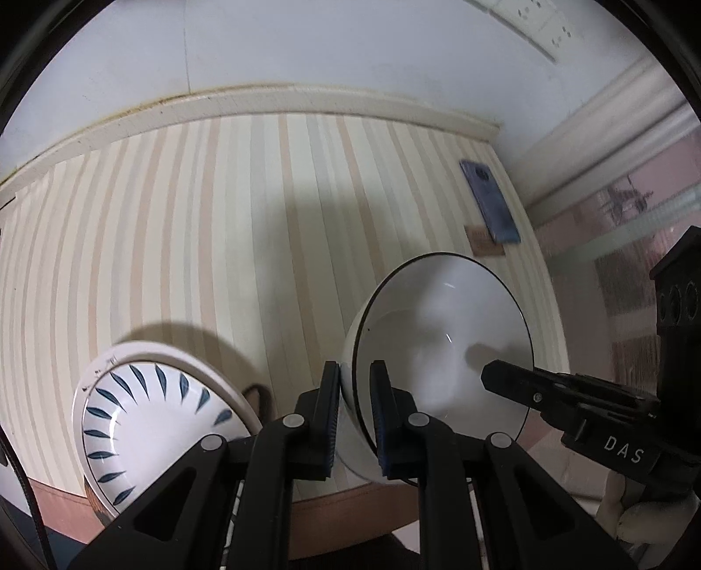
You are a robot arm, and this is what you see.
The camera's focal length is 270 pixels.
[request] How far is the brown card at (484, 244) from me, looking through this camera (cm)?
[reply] Roughly 35cm.
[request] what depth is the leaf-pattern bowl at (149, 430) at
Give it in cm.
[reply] Roughly 17cm from the viewpoint.
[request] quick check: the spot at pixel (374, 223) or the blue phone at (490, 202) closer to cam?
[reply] The nearer one is the spot at pixel (374, 223).
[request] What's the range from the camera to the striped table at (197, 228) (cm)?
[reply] About 24cm.
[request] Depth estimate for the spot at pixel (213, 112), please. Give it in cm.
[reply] Around 27cm.
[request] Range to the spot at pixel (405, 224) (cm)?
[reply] I'd say 31cm.
